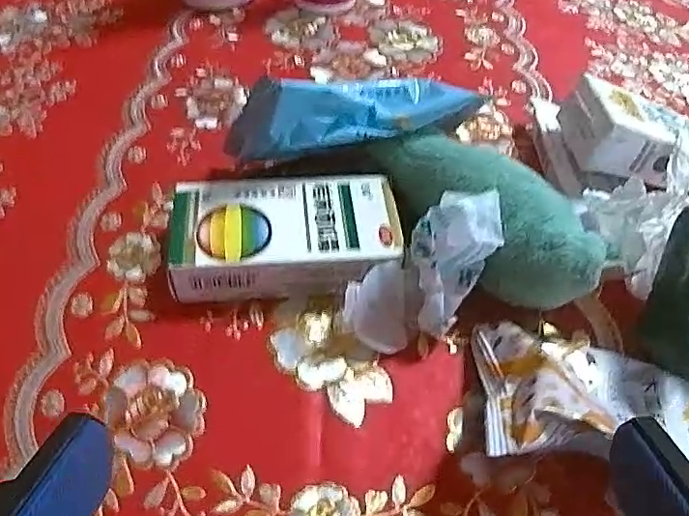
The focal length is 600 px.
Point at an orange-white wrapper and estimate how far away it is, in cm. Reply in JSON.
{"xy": [573, 403], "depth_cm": 19.4}
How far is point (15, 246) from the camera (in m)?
0.278
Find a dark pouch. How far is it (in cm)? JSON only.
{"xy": [684, 296], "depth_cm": 22.9}
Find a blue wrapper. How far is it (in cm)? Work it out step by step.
Pixel: (351, 112)
Endpoints: (233, 121), (462, 123)
Span in the image = sqrt((462 - 233)**2 + (123 - 121)**2) = 229 px
Real span ~ 11.5 cm
Depth = focal length * real span / span in the image = 600 * 11.5 / 229 = 30.1 cm
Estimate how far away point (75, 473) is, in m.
0.097
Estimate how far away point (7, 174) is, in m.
0.309
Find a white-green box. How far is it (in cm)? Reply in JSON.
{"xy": [283, 236], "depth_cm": 26.1}
